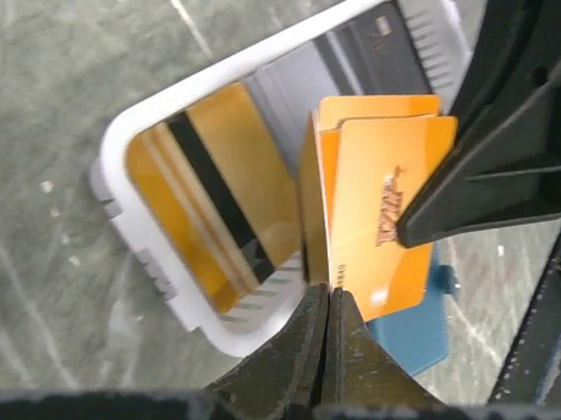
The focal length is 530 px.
Tell me how much more distant the point at [532, 230] is than the point at [287, 138]. A rough figure will do. Answer in a sentence.
Seen from the camera, the point at [532, 230] lies further off than the point at [287, 138] by about 22 cm.
At what distance from the camera does the point at [163, 34] appear? A rough figure will do. Answer in a sentence.
The depth at the point at [163, 34] is 25 cm.
Please tell me whether the point at [271, 360] or the point at [523, 62] is farther from the camera. Answer in a sentence.
Of the point at [271, 360] and the point at [523, 62], the camera is farther from the point at [523, 62].
